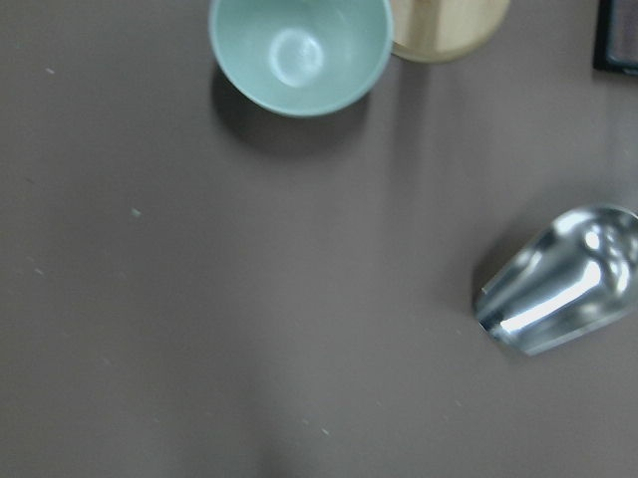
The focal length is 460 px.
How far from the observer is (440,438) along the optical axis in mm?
392

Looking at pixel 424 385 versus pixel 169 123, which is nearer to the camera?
pixel 169 123

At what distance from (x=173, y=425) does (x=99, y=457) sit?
63 millimetres

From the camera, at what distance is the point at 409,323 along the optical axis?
38.6cm

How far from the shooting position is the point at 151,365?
36.9cm

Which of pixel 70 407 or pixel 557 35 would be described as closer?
pixel 70 407

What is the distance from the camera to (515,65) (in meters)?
0.389

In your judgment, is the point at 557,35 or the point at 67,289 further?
the point at 557,35

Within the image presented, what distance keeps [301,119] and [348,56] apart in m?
0.061

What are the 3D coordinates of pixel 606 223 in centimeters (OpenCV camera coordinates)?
(22.3, -1.1, 35.9)

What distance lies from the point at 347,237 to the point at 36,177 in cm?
24.8

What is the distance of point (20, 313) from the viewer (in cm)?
35.9

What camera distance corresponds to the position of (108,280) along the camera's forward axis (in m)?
0.364

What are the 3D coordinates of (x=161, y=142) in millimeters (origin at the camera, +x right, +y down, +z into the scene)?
(-125, -75, 365)

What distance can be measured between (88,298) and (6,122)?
0.149 m

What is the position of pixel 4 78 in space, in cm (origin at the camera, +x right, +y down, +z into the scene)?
(-24.3, -12.3, 35.3)

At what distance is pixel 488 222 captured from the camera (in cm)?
38.6

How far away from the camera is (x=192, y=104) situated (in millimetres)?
367

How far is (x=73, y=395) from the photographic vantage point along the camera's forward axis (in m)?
0.364

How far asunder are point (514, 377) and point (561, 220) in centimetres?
14.0

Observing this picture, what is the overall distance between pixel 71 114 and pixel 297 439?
1.041 feet
